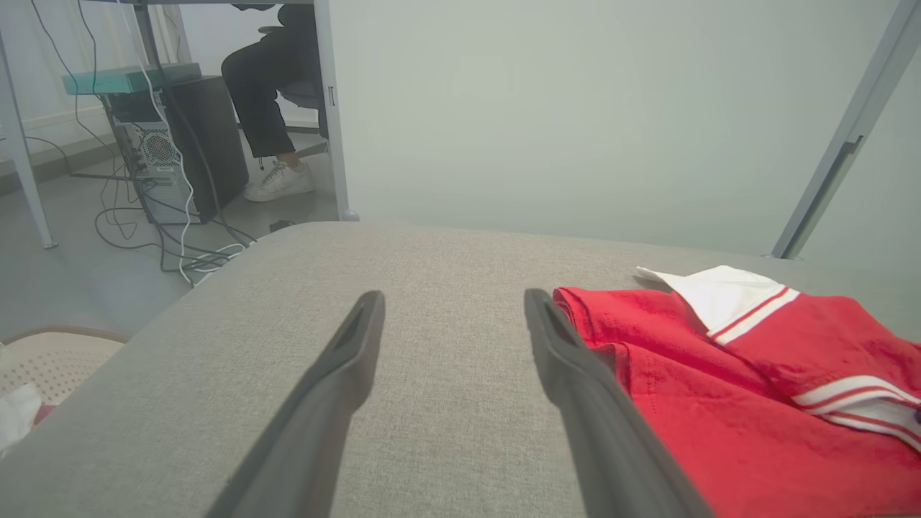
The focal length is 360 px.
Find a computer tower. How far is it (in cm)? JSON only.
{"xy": [203, 103], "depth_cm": 123.0}
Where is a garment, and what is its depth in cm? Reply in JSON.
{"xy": [273, 63], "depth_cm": 138.8}
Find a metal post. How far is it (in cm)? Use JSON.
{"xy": [842, 153], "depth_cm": 64.9}
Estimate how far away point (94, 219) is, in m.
1.350
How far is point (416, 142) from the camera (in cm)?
74.1
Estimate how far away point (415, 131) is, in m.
0.728
